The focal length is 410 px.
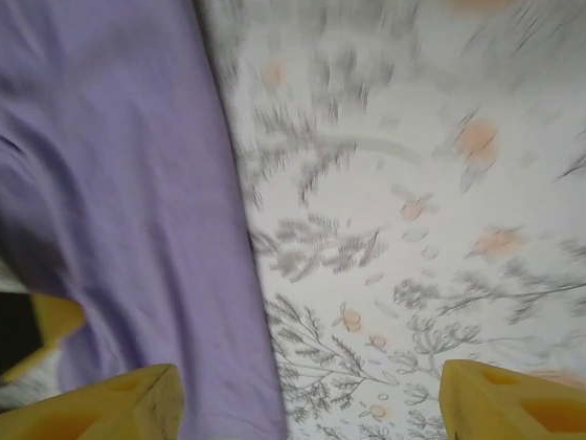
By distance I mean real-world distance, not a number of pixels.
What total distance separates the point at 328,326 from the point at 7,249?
0.922 feet

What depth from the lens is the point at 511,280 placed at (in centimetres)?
18.0

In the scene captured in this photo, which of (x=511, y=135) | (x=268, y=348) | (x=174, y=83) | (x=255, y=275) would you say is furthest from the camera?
(x=268, y=348)

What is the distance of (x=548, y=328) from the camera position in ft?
0.595

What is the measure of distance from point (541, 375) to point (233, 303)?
17.3 centimetres

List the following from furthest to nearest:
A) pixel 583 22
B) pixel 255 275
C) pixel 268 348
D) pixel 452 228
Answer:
pixel 268 348, pixel 255 275, pixel 452 228, pixel 583 22

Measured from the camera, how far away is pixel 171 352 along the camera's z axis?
0.994 ft

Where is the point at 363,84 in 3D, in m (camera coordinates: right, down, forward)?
(0.030, -0.058, 0.173)

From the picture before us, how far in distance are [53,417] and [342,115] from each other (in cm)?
15.2

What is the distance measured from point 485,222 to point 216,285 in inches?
6.33

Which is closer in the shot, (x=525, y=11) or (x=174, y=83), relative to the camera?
(x=525, y=11)

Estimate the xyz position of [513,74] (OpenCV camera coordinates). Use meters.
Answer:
(0.082, -0.054, 0.149)

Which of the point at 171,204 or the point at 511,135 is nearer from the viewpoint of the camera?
the point at 511,135

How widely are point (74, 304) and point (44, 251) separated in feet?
0.194

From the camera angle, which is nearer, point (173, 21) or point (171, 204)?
point (173, 21)

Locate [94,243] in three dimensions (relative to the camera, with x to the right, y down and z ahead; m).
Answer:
(-0.140, 0.017, 0.292)

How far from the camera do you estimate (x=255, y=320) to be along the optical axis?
256mm

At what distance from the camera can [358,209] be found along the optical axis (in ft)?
0.648

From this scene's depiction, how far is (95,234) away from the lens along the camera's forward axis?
287 millimetres

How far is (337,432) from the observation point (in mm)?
269

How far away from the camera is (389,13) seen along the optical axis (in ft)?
0.519

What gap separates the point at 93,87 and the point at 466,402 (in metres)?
0.242

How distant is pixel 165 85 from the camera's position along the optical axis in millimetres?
214
